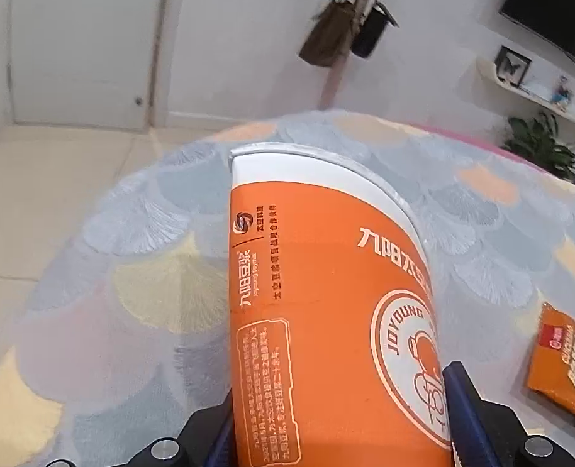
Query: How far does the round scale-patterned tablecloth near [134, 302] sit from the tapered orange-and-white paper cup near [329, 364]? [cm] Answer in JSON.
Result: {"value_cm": 10.4}
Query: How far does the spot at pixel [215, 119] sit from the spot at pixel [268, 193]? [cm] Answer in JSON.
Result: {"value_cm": 169.5}
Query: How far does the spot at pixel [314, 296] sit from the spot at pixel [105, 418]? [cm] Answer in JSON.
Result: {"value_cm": 9.2}
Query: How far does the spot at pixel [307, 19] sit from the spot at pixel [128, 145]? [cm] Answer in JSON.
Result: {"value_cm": 89.9}
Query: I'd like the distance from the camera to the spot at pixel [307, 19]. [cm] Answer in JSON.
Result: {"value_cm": 141.0}
